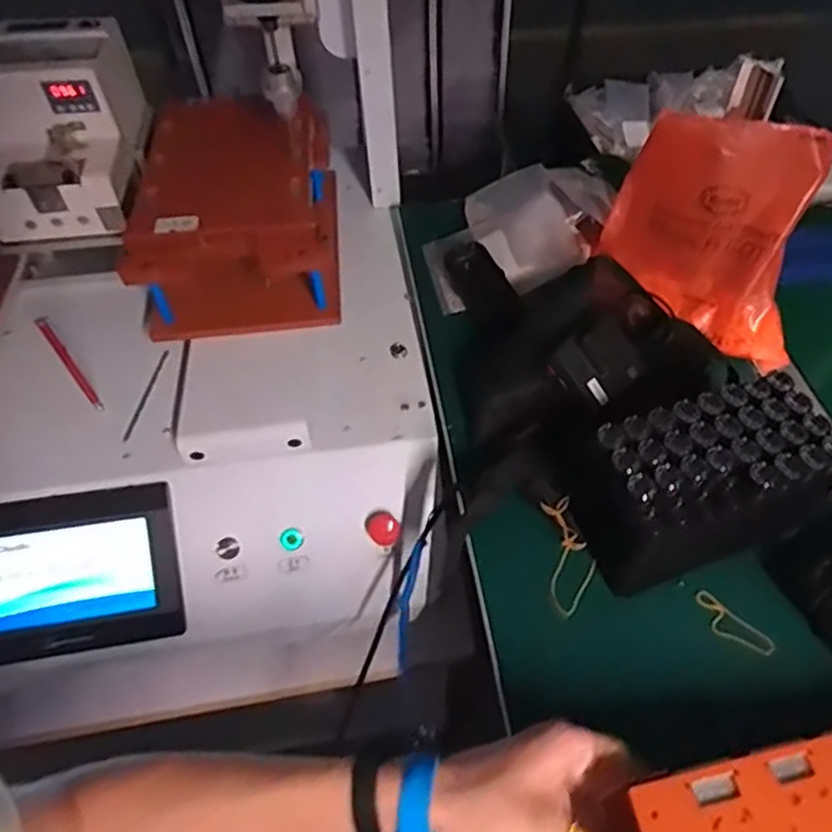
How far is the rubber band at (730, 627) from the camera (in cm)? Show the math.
Opposite edges: (694, 596), (772, 655)
Physical size ≈ 8.1 cm
Size in pixels = √((772 - 694)² + (655 - 596)²) = 98 px
Focal length ≈ 670 px
Distance = focal length × physical size / size in pixels = 670 × 8.1 / 98 = 55.4 cm
